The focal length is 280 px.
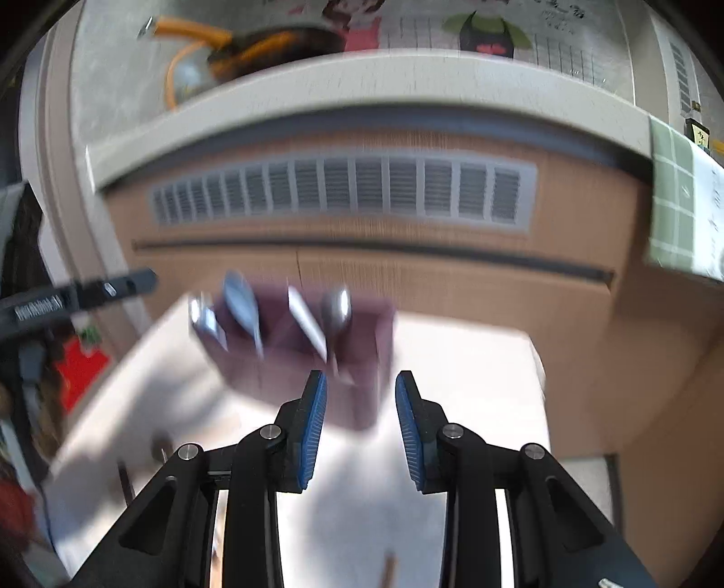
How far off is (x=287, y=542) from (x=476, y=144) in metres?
0.40

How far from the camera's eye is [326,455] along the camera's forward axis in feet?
0.75

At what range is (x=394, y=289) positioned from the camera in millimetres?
357

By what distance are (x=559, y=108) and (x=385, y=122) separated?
0.587 feet

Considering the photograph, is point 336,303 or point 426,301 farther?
point 426,301

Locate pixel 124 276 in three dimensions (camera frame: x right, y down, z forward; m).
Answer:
(-0.158, -0.021, 0.137)

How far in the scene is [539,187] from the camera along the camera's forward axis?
0.23 metres

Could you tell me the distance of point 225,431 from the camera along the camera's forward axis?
0.25 m

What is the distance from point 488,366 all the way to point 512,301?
0.294 ft

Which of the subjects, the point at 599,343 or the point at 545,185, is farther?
the point at 599,343

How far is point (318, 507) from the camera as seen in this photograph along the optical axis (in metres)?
0.19

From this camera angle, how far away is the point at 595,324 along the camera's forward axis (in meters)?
0.29

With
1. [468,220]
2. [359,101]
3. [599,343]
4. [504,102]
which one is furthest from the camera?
[599,343]

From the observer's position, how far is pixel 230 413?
26.9 cm

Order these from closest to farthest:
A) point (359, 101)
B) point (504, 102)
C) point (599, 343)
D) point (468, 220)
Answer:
point (504, 102), point (359, 101), point (468, 220), point (599, 343)

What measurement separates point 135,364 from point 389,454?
394 millimetres

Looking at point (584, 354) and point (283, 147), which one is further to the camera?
point (584, 354)

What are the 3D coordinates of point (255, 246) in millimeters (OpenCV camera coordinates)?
(-152, -89, 382)

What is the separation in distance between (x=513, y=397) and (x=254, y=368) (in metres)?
0.26

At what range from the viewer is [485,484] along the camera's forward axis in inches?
2.07

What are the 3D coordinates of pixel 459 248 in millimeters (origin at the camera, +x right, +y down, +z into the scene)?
(114, -68, 304)

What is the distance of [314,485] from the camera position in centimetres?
20.6

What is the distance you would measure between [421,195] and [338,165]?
0.316ft
